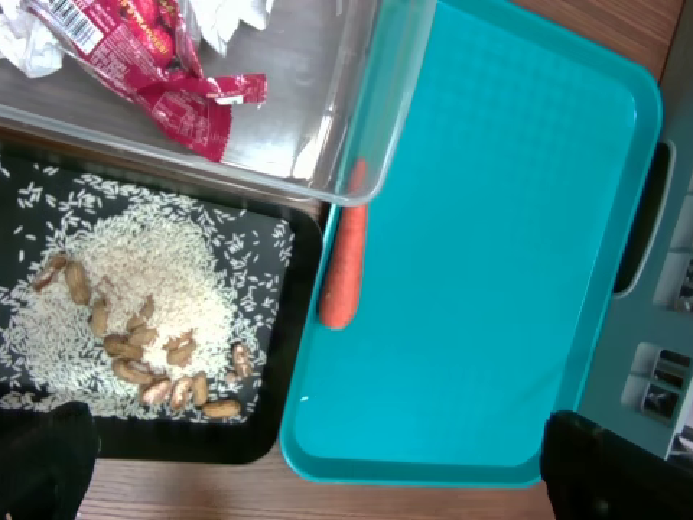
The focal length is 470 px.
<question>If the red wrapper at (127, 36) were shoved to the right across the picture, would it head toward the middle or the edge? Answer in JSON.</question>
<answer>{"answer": "the middle"}</answer>
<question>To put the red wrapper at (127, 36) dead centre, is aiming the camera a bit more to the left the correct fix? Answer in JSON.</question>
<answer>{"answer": "yes"}</answer>
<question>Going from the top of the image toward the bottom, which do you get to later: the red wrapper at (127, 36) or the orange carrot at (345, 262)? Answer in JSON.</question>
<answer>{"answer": "the orange carrot"}</answer>
